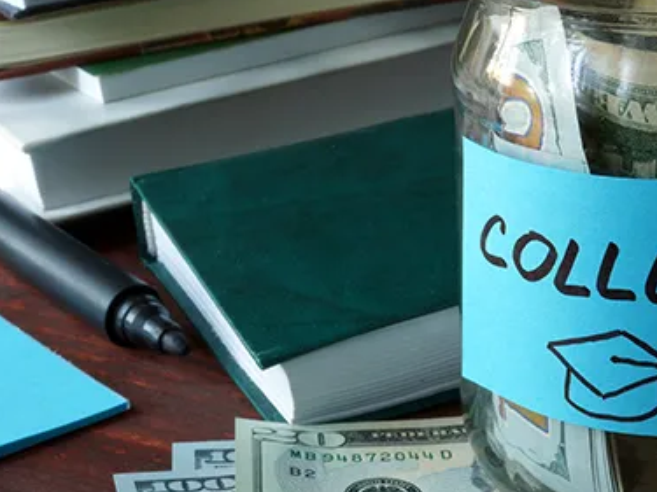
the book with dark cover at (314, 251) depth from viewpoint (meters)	0.43
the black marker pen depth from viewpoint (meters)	0.46
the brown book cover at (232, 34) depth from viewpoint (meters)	0.50
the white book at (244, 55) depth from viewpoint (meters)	0.51
